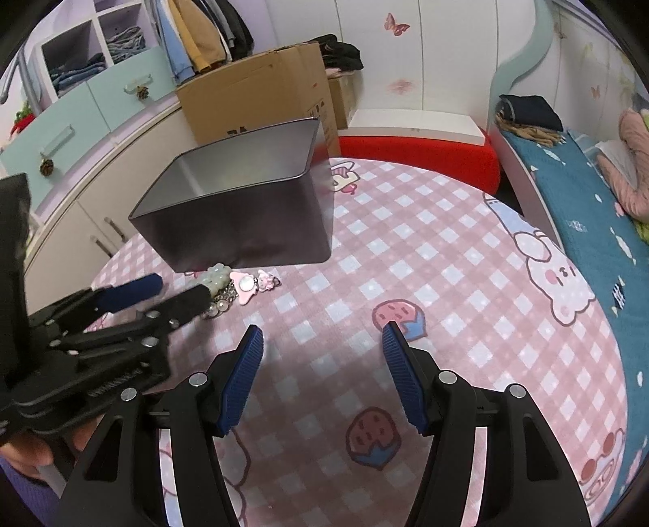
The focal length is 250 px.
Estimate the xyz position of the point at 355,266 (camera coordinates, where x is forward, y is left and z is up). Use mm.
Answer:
(166, -24, 2)

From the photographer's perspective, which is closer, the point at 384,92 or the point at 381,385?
the point at 381,385

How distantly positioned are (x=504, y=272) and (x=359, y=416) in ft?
0.430

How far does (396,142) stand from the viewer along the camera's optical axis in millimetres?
969

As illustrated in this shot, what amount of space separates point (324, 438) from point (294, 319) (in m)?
0.073

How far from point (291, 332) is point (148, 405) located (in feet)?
0.312

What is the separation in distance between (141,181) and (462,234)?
870 millimetres

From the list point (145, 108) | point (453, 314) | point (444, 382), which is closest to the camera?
point (444, 382)

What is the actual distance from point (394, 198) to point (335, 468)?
0.197 metres

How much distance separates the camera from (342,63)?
826 mm

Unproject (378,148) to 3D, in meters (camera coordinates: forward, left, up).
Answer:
(1.018, -0.263, 0.551)

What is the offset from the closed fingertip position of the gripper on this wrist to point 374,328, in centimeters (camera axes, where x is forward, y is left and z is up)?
(0.9, -3.0, 0.3)

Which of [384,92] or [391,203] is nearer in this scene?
[391,203]

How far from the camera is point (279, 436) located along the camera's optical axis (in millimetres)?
110

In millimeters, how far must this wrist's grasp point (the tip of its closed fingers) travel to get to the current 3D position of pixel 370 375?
33

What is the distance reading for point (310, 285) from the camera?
163 mm

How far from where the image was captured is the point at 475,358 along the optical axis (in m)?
0.113

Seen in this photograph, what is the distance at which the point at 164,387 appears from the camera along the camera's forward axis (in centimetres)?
13.5

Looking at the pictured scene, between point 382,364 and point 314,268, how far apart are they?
3.10 inches

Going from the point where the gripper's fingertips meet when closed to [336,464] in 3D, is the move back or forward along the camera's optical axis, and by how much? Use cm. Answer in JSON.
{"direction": "back", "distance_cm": 3.3}

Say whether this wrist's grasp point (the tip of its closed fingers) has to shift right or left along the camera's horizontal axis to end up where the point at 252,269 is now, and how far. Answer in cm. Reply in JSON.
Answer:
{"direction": "left", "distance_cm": 5.1}

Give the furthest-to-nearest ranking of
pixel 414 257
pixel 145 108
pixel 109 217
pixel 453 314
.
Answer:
pixel 145 108 > pixel 109 217 > pixel 414 257 > pixel 453 314

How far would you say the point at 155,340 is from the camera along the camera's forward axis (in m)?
0.088

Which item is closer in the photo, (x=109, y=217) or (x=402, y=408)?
(x=402, y=408)

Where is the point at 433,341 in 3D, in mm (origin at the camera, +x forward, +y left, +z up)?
(125, -63, -40)

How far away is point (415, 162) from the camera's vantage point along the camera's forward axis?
1.020m

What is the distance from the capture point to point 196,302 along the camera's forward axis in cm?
14.0
